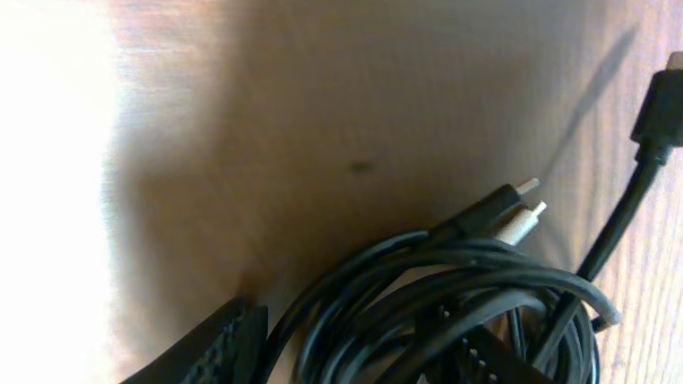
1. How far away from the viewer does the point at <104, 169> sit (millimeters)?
72
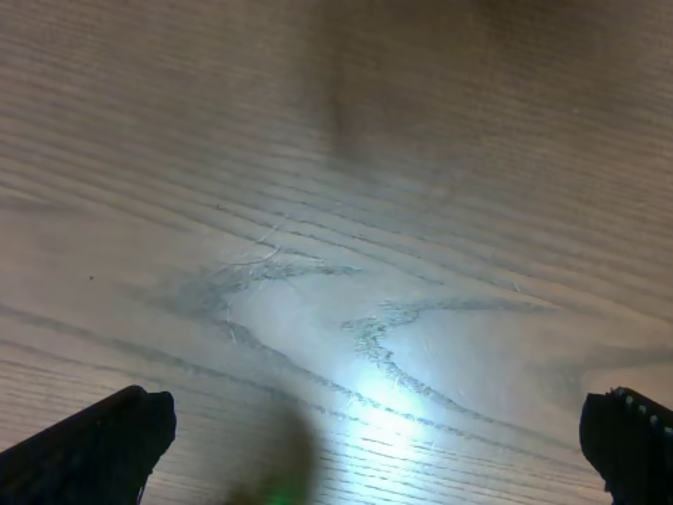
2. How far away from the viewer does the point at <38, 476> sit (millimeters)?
64
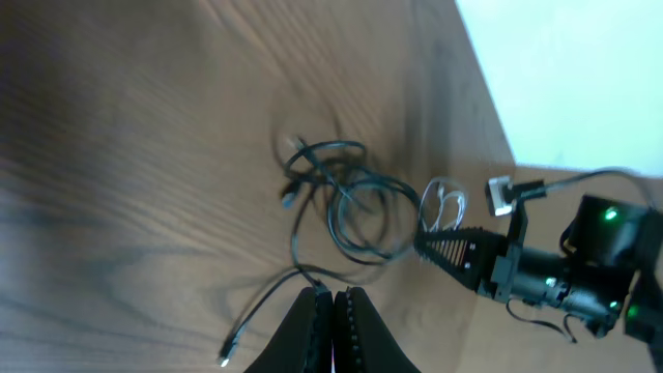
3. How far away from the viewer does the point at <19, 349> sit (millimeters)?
218
